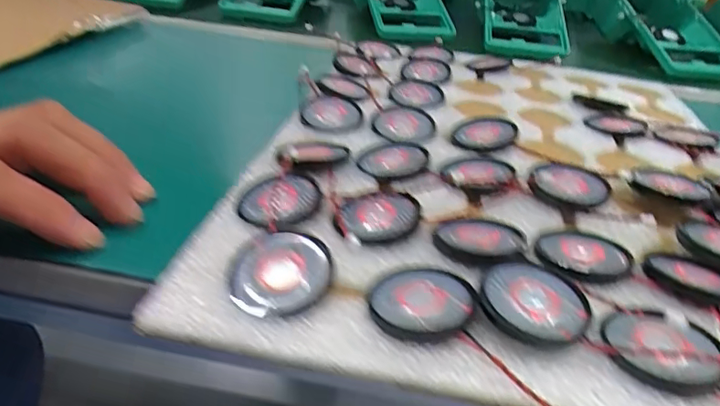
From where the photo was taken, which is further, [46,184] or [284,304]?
[46,184]

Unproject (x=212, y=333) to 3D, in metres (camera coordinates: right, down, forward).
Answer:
(-0.043, 0.038, 0.151)

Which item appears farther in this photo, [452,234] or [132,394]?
[132,394]

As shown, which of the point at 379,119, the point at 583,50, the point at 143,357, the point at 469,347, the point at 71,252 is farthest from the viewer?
the point at 143,357

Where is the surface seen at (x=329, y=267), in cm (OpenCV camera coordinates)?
(-1.0, 2.1, 17.0)

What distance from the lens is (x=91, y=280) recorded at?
185 mm

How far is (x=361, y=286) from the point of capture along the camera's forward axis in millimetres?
170

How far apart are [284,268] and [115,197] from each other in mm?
82

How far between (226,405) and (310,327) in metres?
1.06

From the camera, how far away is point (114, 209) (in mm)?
201

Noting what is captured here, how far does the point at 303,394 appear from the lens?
1.06m

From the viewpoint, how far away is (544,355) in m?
0.15

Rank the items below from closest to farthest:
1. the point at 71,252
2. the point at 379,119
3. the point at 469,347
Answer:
the point at 469,347 < the point at 71,252 < the point at 379,119

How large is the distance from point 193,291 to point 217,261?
0.01 metres

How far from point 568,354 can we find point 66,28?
39.8 centimetres

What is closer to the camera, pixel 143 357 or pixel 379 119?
pixel 379 119

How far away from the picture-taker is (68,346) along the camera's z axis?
3.441ft

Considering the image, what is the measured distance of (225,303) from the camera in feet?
0.52

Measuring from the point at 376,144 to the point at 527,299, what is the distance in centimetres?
12.2

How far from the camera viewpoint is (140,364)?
1.06 m

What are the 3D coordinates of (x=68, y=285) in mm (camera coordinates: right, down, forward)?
(-109, 31, 192)

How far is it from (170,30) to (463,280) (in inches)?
14.42

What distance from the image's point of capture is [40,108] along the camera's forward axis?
0.20 metres
